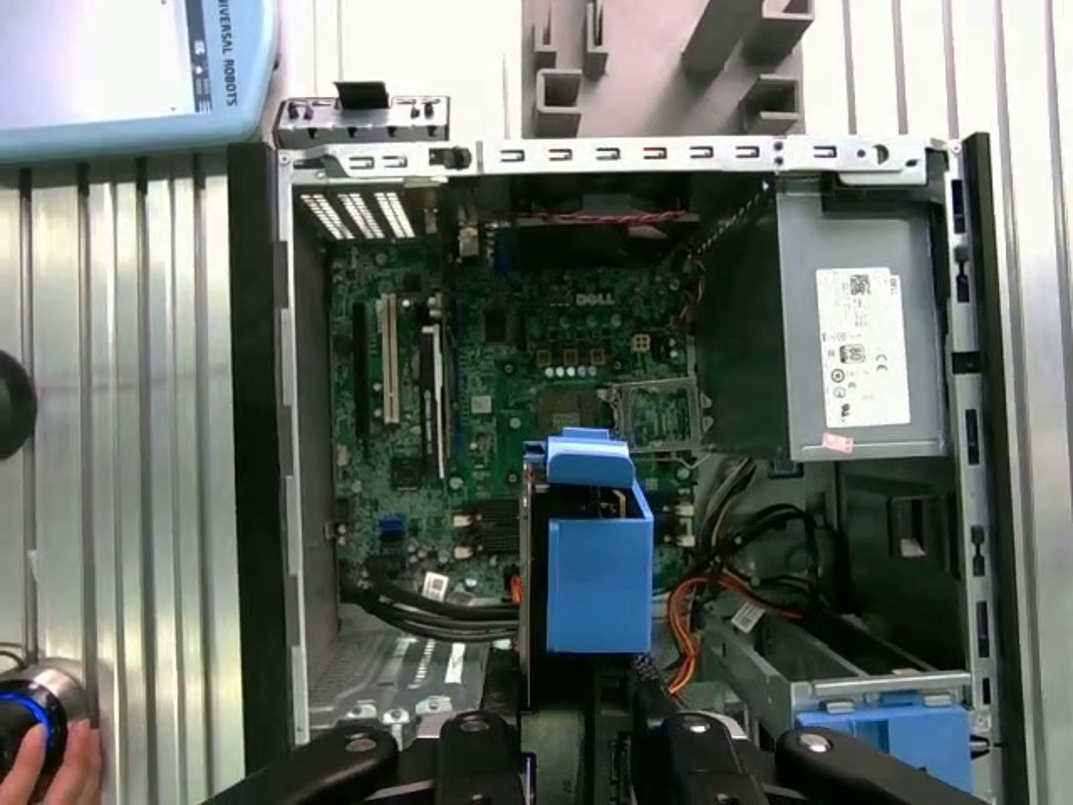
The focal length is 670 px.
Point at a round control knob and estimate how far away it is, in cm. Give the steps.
Position in the image: (17, 386)
Edges: (18, 363), (18, 450)
Span in pixels = 450 - 363 = 87 px
True span ~ 6.0 cm
Depth = focal length * true span / span in pixels = 670 * 6.0 / 87 = 46.2 cm
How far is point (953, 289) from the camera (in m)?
0.32
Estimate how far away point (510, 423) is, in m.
0.45
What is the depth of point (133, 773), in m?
0.45
